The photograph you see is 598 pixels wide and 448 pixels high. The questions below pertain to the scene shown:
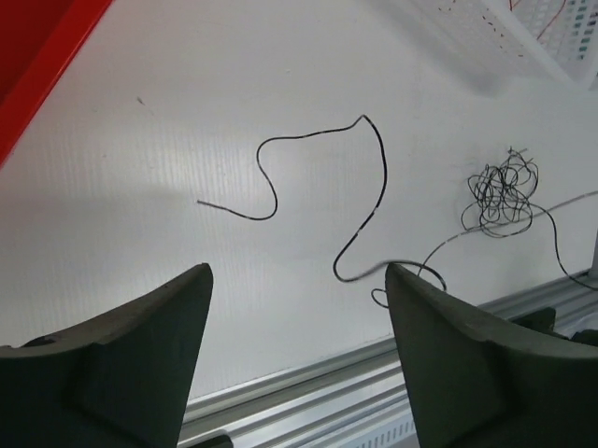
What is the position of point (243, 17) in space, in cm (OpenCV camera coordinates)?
(-4.8, -18.0, 30.8)

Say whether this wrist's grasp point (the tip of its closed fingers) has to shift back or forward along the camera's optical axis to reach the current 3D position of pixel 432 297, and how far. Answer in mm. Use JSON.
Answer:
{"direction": "back", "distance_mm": 45}

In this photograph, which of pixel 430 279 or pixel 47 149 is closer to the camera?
pixel 47 149

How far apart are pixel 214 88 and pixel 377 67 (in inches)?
7.07

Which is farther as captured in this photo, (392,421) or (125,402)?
(392,421)

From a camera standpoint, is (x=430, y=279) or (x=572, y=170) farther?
(x=572, y=170)

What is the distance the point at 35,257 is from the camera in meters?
0.27

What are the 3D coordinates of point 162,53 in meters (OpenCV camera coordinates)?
(-0.108, -0.137, 0.283)

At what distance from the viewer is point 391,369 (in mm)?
471

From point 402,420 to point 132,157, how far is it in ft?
1.56

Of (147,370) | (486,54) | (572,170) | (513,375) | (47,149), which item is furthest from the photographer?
(572,170)

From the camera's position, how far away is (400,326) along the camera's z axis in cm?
12.8

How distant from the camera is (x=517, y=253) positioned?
1.883 ft

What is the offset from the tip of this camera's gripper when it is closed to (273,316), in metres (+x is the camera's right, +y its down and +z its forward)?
(-0.026, 0.072, 0.224)

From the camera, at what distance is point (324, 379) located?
423mm

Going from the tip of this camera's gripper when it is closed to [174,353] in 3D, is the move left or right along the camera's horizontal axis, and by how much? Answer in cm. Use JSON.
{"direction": "left", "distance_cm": 3.5}

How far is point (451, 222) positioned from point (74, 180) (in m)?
0.43

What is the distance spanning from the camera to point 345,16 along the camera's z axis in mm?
354

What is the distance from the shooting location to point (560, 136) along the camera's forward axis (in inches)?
22.70

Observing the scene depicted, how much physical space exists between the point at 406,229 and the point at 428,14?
241 mm

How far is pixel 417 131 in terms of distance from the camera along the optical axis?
425 millimetres

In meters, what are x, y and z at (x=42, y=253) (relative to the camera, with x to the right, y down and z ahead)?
(-0.190, 0.017, 0.267)

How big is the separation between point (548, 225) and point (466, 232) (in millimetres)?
214

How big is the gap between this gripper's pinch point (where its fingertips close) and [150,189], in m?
0.20

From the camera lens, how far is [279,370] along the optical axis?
15.31 inches

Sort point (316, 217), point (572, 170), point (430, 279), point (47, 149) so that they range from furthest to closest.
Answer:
1. point (572, 170)
2. point (430, 279)
3. point (316, 217)
4. point (47, 149)

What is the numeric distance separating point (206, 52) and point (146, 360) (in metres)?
0.28
